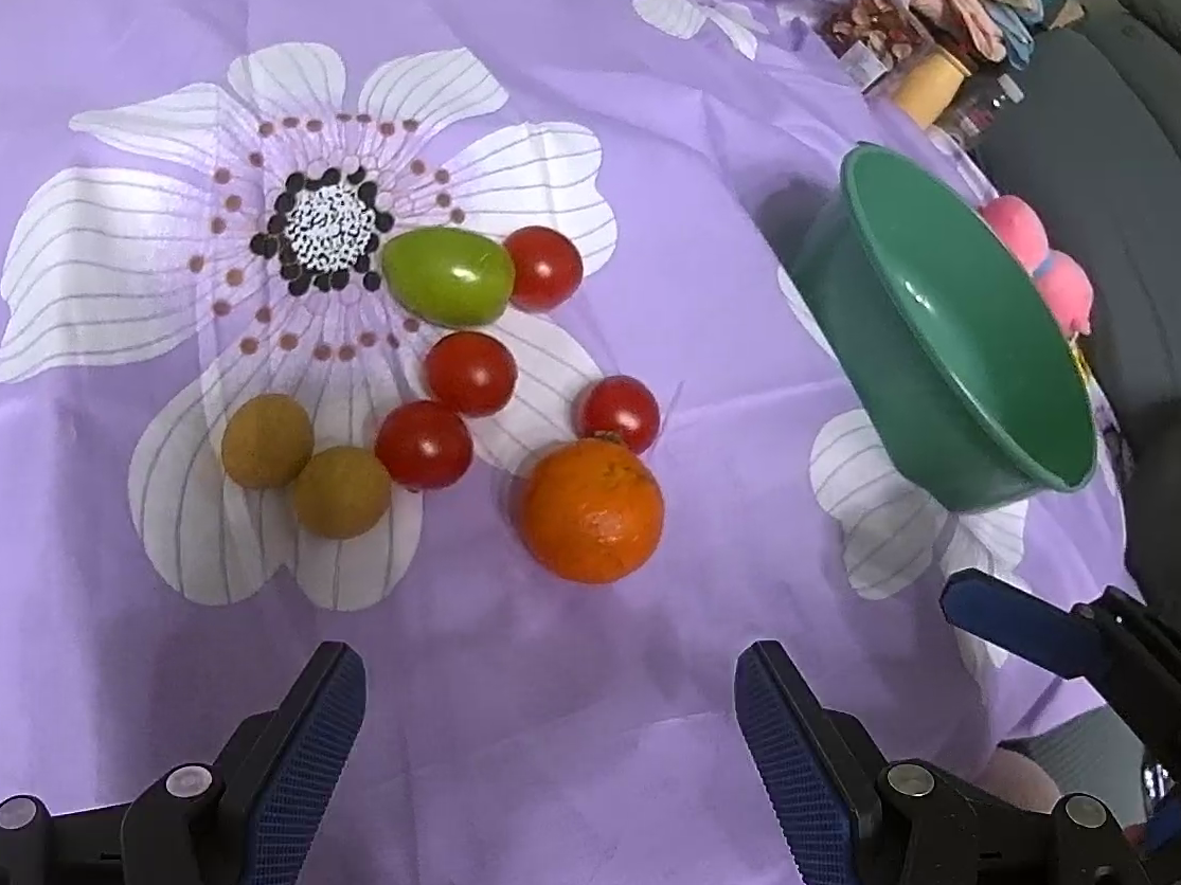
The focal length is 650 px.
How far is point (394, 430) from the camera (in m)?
0.177
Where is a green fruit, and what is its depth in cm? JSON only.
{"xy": [451, 276], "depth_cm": 20.3}
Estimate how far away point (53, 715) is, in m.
0.106
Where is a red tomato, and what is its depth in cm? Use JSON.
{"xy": [468, 367], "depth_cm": 19.6}
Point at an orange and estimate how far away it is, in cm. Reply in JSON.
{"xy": [592, 510], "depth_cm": 17.7}
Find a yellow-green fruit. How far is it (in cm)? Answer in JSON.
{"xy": [339, 495], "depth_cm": 16.4}
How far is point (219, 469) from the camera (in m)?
0.166
